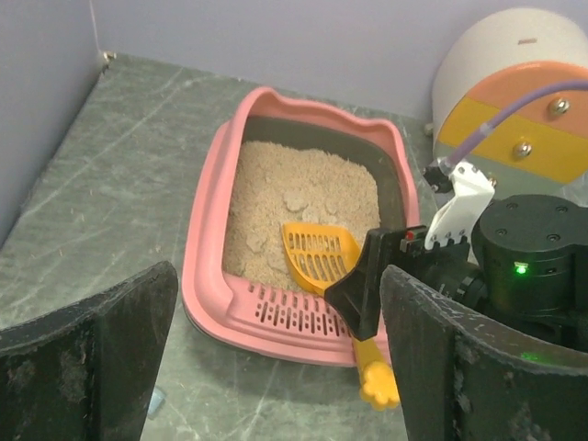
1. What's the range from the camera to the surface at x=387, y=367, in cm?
It's roughly 37.2 cm from the lens.
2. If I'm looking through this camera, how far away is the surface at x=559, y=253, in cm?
Roughly 21.3 cm.
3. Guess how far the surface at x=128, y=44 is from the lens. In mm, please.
The camera is 696 mm from the surface at x=128, y=44.
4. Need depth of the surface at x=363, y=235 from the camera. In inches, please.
22.0 in.
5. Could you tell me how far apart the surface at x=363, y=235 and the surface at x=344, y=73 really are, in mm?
Approximately 327 mm.
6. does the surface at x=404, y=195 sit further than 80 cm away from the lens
No
